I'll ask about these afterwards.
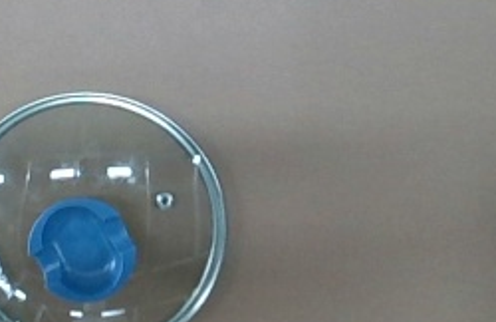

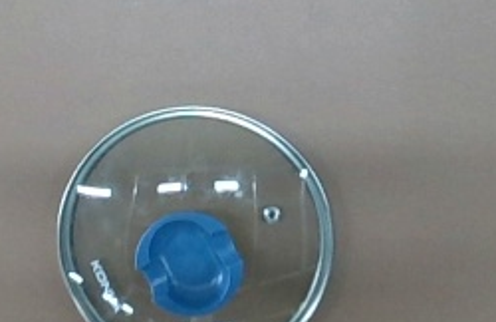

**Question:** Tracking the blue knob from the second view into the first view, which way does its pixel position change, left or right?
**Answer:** left

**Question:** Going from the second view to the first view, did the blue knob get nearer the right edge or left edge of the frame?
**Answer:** left edge

